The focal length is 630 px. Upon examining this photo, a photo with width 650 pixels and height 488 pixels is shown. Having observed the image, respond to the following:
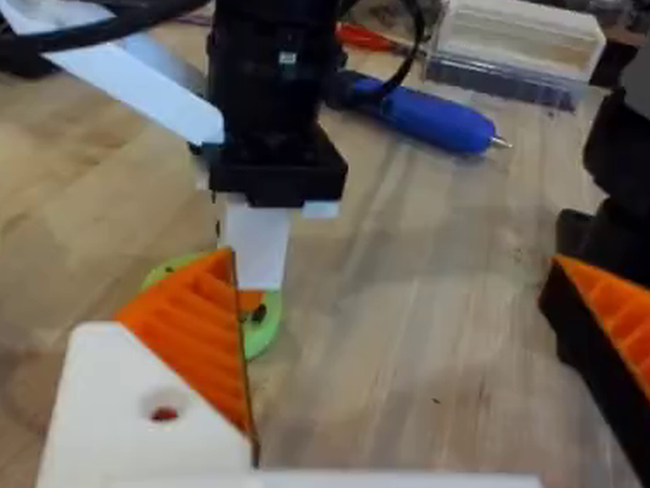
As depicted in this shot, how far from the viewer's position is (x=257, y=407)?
1.146 ft

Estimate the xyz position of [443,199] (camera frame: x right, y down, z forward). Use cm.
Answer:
(10.4, -4.0, 57.5)

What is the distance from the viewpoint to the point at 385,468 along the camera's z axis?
33.6 centimetres

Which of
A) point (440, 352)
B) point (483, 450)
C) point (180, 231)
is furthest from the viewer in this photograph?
point (180, 231)

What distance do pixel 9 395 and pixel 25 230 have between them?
0.15 m

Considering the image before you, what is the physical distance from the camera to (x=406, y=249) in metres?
0.50

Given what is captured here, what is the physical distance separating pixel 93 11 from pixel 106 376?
0.18 m

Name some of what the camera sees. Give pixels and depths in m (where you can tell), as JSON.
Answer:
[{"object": "vegetable", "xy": [261, 330], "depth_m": 0.371}, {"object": "clear box", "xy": [516, 40]}, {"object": "screwdriver", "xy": [425, 116], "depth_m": 0.641}]

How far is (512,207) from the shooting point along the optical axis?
1.918 ft

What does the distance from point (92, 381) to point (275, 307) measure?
10.89 inches

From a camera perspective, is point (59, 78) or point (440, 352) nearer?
point (440, 352)

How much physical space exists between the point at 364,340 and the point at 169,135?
289 millimetres

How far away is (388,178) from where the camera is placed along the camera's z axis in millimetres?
586

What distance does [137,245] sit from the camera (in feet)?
1.44

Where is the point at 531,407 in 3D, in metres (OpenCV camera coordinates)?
(0.123, 0.099, 0.393)

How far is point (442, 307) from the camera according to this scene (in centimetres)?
45.1

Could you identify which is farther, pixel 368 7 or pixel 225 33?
pixel 368 7

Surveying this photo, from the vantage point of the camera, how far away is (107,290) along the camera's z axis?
0.40 metres
